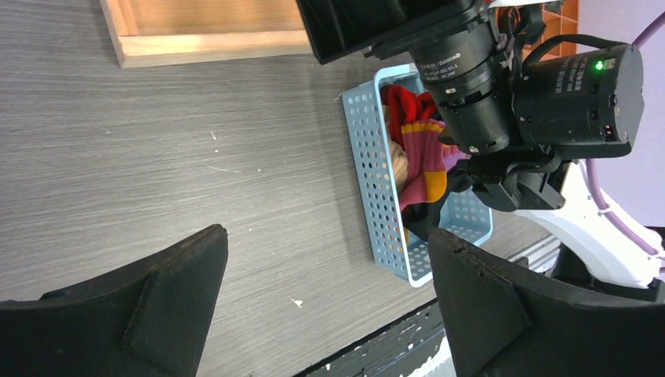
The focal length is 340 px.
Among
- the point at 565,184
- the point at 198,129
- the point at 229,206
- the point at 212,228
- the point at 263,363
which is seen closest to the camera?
the point at 212,228

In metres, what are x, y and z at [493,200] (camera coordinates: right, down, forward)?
(0.140, 0.009, 0.293)

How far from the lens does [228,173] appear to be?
39.5 cm

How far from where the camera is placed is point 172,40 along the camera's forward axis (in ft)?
0.996

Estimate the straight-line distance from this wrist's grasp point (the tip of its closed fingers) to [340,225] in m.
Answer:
0.345

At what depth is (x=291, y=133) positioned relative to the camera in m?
0.436

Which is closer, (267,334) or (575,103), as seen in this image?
(575,103)

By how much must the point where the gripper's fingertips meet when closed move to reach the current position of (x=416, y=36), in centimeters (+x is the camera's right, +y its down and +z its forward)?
(4.8, -10.2, 3.5)

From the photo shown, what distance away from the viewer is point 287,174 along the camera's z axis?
43.8 cm

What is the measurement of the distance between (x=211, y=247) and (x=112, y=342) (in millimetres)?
58

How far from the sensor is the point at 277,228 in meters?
0.436

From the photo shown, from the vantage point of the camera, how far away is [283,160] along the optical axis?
17.08 inches

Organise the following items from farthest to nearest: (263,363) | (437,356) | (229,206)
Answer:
(437,356)
(263,363)
(229,206)

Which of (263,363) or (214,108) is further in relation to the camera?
(263,363)

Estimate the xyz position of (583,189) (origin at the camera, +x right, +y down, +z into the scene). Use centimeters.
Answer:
(22.6, -0.1, 30.2)

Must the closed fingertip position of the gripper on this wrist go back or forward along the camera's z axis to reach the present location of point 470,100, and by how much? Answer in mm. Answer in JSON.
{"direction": "forward", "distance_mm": 91}

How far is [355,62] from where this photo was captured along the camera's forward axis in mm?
484

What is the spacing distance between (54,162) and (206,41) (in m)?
0.177

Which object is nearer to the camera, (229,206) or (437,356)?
(229,206)

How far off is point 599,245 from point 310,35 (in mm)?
334

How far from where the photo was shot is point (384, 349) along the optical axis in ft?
1.851

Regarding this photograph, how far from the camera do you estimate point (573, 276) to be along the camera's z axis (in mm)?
421

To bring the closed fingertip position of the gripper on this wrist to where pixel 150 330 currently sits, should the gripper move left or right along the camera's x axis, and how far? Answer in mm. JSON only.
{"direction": "left", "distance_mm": 44}

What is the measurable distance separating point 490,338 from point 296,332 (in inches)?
16.35

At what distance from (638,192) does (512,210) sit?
0.732 metres

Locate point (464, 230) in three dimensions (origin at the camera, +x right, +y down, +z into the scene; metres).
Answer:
(0.230, 0.069, 0.588)

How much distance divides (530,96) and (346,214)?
314mm
